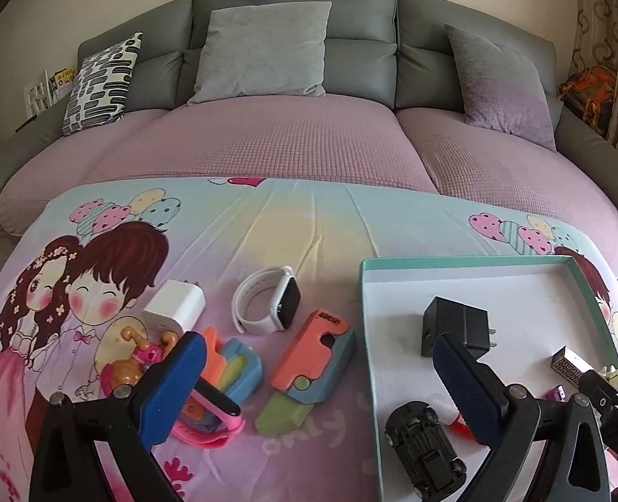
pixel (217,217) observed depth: 0.301m
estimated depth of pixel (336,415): 0.165m
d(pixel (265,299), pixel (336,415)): 0.115m
